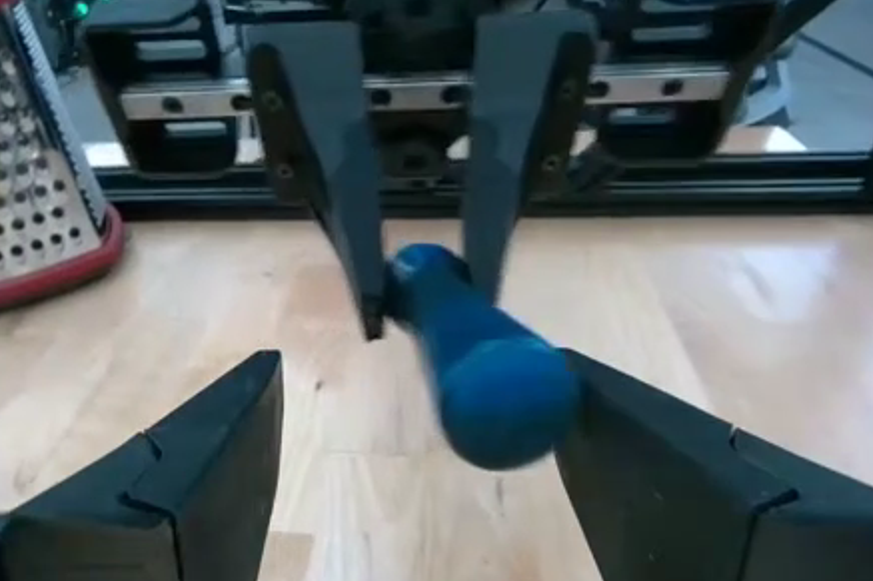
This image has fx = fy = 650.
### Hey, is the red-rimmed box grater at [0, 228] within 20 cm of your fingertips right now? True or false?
False.

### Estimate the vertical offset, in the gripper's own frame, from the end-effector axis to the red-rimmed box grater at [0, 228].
Down: 6.9 cm.

